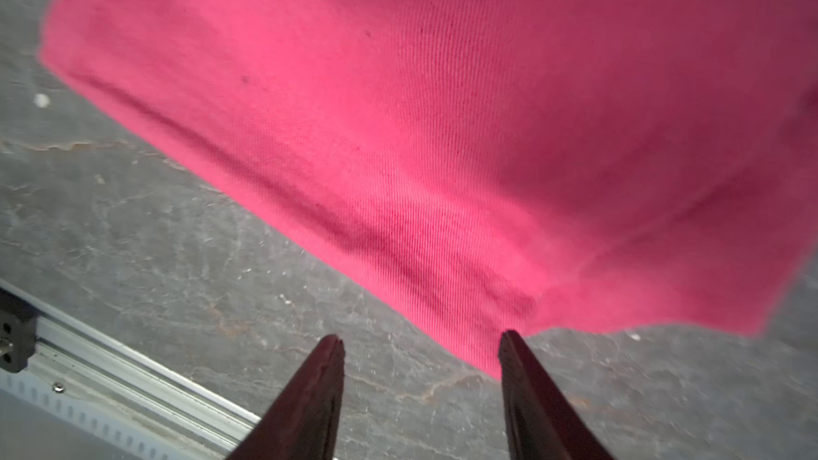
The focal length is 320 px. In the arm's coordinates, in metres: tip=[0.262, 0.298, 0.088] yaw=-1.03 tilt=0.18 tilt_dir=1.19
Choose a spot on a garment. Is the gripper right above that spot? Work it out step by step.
Garment: pixel (462, 105)
Going straight down, the gripper lands at: (436, 249)
Offset right in the image ≈ 0.010 m
Offset up in the image ≈ 0.067 m
Image right, in the arm's axes = (cos(yaw), sin(yaw)) = (cos(-1.03), sin(-1.03)) = (0.515, -0.857)
Image up, in the arm's axes = (-sin(yaw), cos(yaw)) = (0.857, 0.515)
Move = offset right × image right + offset up × image up = 0.010 × (0.515, -0.857) + 0.067 × (0.857, 0.515) = (0.063, 0.026) m
New position = tip + move = (0.262, 0.298) + (0.063, 0.026) = (0.325, 0.324) m
Distance to move = √(0.063² + 0.026²) = 0.068 m
Lined up (within 0.02 m)? 0.068 ≥ 0.02, so no
